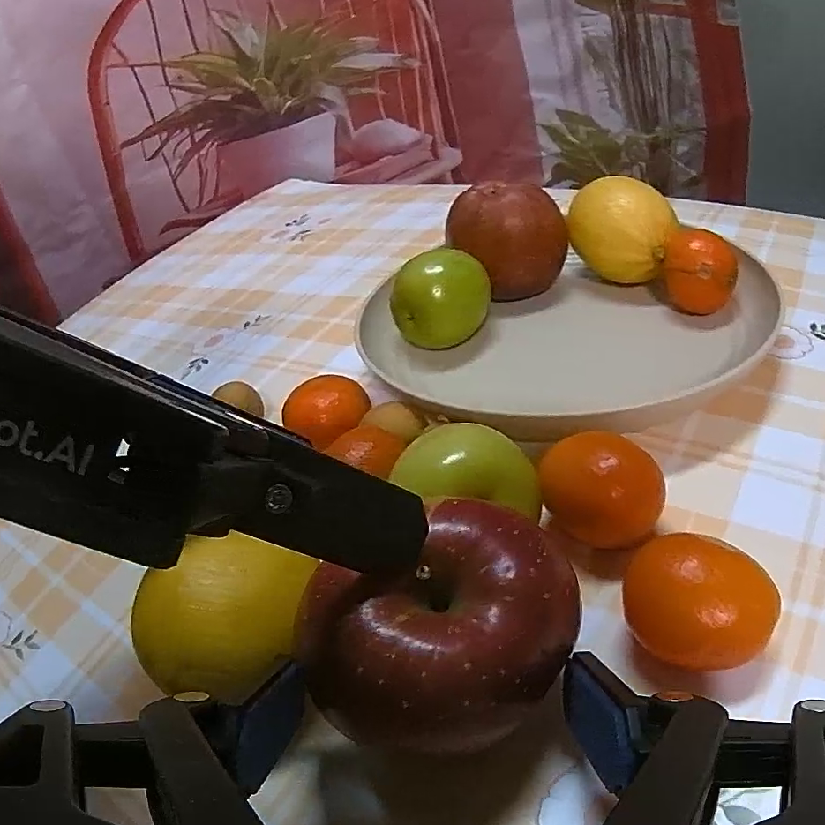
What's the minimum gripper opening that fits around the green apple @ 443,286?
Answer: Looks like 4.8 centimeters.
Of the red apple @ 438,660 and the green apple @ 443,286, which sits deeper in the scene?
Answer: The green apple, I'd say.
